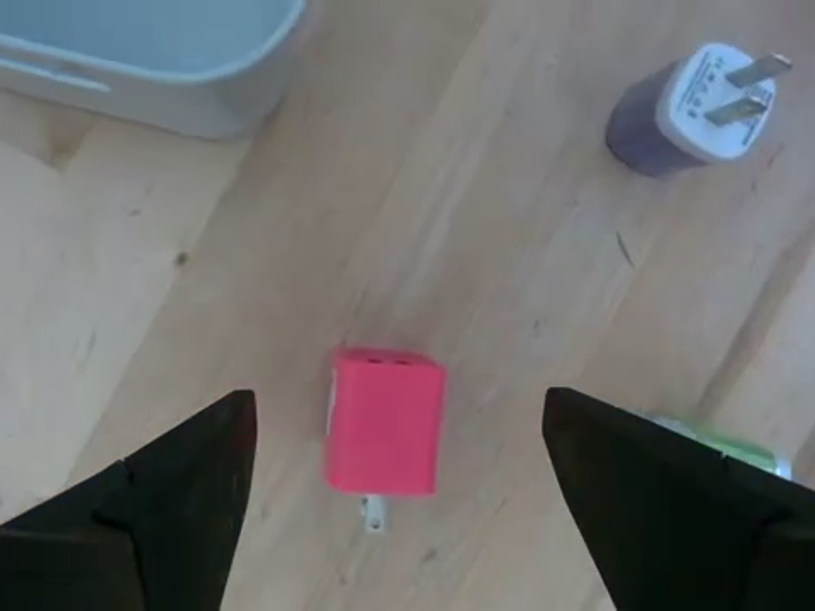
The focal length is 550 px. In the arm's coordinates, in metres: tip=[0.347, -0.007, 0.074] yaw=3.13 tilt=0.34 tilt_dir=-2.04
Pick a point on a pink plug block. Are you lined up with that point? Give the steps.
Pink plug block: pixel (386, 421)
Spot straight below the gripper: (356, 369)
Error right in the image ≈ 0.008 m
Error up in the image ≈ -0.015 m
Image right, in the arm's axes = (cos(yaw), sin(yaw)) = (cos(3.13), sin(3.13)) = (-1.000, 0.012)
Image up, in the arm's axes = (-sin(yaw), cos(yaw)) = (-0.012, -1.000)
Move = error right × image right + error up × image up = 0.008 × (-1.000, 0.012) + (-0.015) × (-0.012, -1.000) = (-0.008, 0.015) m
New position = tip + move = (0.347, -0.007) + (-0.008, 0.015) = (0.339, 0.008) m
Length of the move = √((-0.008)² + 0.015²) = 0.017 m
Lined up (within 0.02 m)? 0.017 < 0.02, so yes
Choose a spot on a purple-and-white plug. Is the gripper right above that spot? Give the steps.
Purple-and-white plug: pixel (691, 109)
Spot straight below the gripper: (356, 369)
Error right in the image ≈ 0.097 m
Error up in the image ≈ 0.076 m
Image right, in the arm's axes = (cos(yaw), sin(yaw)) = (cos(3.13), sin(3.13)) = (-1.000, 0.012)
Image up, in the arm's axes = (-sin(yaw), cos(yaw)) = (-0.012, -1.000)
Move = error right × image right + error up × image up = 0.097 × (-1.000, 0.012) + 0.076 × (-0.012, -1.000) = (-0.098, -0.075) m
New position = tip + move = (0.347, -0.007) + (-0.098, -0.075) = (0.249, -0.082) m
Length of the move = √((-0.098)² + (-0.075)²) = 0.123 m
Lined up (within 0.02 m)? 0.123 ≥ 0.02, so no
